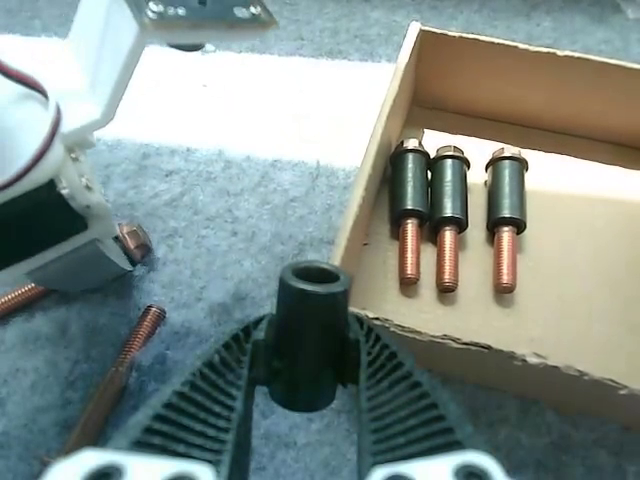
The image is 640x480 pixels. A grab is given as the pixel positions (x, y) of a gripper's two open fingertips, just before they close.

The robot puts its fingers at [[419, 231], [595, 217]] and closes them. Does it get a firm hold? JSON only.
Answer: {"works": false, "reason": "blocked"}

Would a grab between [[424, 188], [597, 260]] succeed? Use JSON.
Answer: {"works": false, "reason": "blocked"}

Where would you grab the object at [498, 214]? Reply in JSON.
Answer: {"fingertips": [[478, 155], [541, 304]]}

